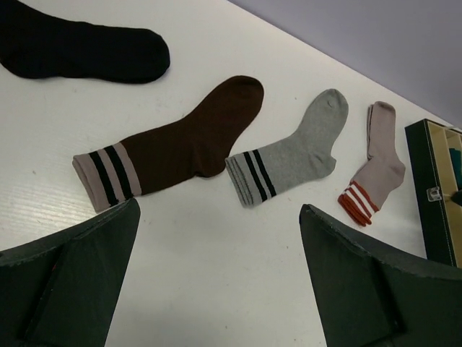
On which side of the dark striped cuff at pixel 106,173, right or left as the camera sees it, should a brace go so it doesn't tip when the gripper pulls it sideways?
Right.
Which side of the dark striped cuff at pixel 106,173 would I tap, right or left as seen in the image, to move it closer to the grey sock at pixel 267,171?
Left.
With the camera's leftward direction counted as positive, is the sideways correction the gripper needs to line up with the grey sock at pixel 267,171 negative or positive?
Negative.
